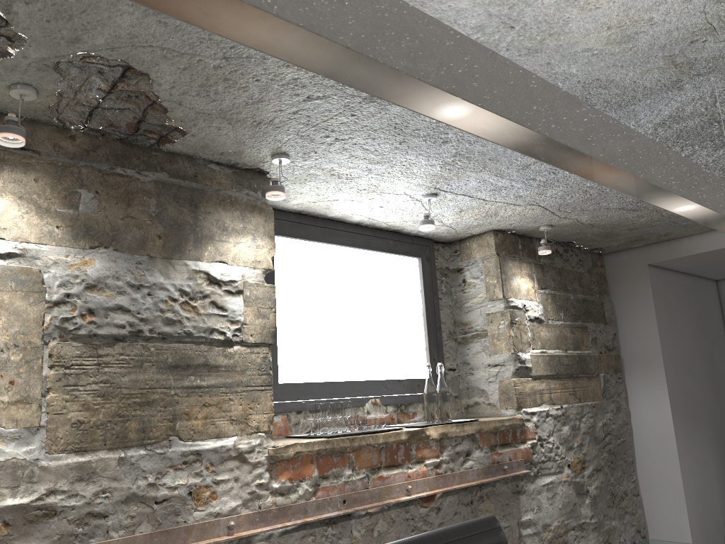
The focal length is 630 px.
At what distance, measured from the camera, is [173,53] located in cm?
168

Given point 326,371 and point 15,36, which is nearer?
point 15,36

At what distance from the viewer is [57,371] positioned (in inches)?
74.7

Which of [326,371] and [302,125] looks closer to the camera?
[302,125]

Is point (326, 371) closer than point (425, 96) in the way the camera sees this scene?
No

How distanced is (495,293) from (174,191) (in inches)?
79.9

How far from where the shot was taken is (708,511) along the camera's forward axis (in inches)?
169

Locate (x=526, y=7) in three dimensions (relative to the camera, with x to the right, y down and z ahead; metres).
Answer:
(0.41, -0.67, 1.59)

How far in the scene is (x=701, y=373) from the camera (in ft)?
15.3

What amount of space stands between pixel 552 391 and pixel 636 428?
1.02m

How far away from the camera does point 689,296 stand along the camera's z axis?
482 cm

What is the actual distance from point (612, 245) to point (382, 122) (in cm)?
273

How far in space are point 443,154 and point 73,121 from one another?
135 cm

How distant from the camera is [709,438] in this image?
4549mm

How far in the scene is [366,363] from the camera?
330 centimetres

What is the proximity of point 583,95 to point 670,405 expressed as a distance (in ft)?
9.53

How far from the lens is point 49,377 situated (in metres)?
1.88

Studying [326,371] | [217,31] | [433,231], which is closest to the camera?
[217,31]

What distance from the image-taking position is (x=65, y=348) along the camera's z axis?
1926 millimetres

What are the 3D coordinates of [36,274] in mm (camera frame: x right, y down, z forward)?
(-993, 8, 1912)

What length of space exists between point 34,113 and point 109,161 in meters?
0.27

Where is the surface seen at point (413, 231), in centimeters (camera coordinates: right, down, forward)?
(29, -23, 364)

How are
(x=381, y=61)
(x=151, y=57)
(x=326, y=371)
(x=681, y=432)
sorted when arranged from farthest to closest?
(x=681, y=432)
(x=326, y=371)
(x=151, y=57)
(x=381, y=61)
